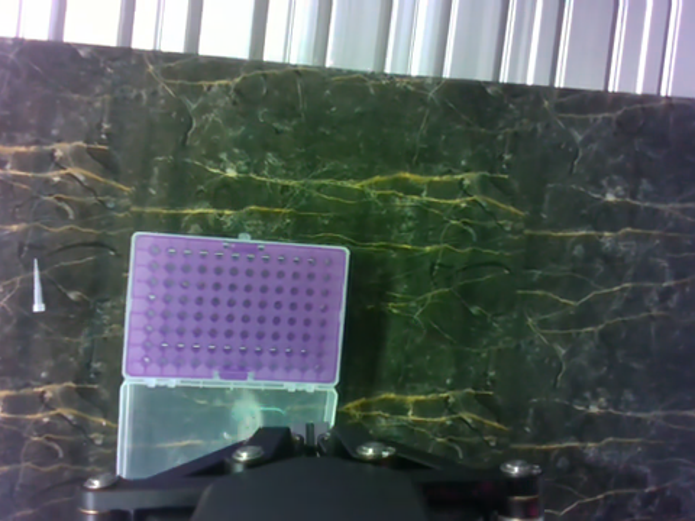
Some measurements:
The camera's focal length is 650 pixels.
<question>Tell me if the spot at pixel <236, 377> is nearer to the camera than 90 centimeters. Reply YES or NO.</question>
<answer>YES</answer>
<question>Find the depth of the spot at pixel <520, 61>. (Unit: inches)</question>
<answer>About 17.2 inches</answer>
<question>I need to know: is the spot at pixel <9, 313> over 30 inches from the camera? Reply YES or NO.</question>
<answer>NO</answer>
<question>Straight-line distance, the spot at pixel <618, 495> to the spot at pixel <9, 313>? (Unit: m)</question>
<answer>About 0.421 meters</answer>
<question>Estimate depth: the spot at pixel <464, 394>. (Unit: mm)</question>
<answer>About 442 millimeters</answer>
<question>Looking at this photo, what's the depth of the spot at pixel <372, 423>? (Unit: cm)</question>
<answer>About 43.1 centimeters</answer>
